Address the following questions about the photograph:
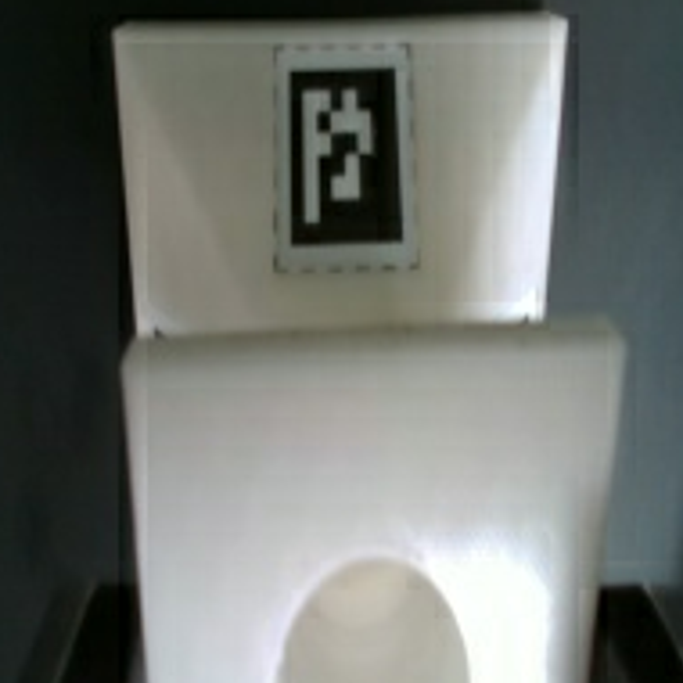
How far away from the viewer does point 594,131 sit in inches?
4.92

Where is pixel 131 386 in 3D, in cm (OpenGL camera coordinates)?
(-2.6, -0.3, -6.9)

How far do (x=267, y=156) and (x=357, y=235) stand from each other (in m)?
0.016

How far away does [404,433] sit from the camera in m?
0.071

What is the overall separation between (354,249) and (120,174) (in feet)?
0.188

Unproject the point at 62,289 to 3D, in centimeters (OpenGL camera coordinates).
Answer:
(-6.1, 0.6, -12.4)

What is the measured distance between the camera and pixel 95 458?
13.3 centimetres

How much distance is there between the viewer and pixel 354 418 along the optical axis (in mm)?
70

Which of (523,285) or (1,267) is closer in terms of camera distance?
(523,285)

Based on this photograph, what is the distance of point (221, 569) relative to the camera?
0.240 feet

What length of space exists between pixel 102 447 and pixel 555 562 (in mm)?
101

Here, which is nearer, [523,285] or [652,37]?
[523,285]

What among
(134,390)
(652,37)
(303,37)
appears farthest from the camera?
(652,37)

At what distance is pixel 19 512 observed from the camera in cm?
13.4

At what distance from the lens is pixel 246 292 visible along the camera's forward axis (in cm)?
9.1

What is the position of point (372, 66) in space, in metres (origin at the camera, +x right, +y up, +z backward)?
(0.005, 0.025, -0.091)

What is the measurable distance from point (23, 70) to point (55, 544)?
0.063 meters

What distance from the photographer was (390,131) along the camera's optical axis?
9.2cm

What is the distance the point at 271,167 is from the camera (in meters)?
0.091

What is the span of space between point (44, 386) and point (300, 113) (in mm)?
77

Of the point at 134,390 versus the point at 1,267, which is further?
the point at 1,267

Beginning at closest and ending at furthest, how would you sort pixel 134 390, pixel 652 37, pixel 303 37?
pixel 134 390 → pixel 303 37 → pixel 652 37

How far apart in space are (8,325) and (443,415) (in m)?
0.102
